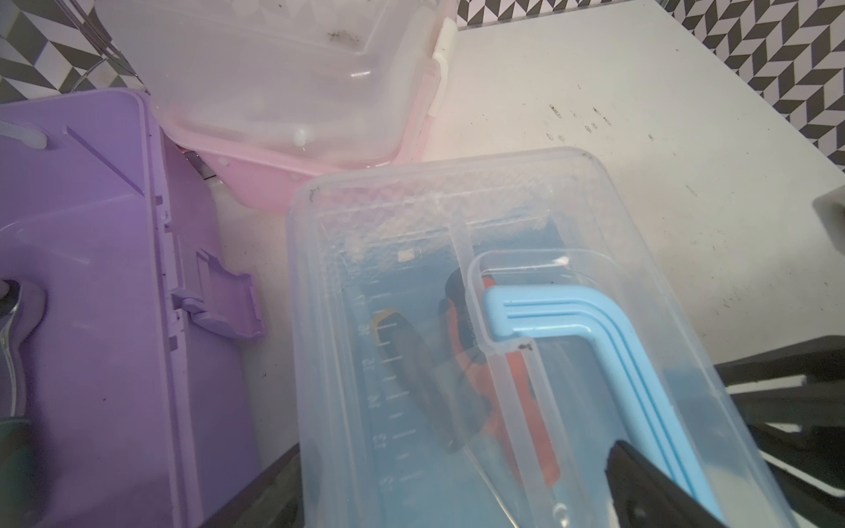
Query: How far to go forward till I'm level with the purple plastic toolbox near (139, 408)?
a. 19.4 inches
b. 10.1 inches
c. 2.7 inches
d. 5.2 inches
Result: c
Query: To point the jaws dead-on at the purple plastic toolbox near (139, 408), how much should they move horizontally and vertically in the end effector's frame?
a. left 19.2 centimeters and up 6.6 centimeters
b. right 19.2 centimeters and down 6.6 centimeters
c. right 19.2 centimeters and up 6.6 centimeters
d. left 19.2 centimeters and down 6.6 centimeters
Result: d
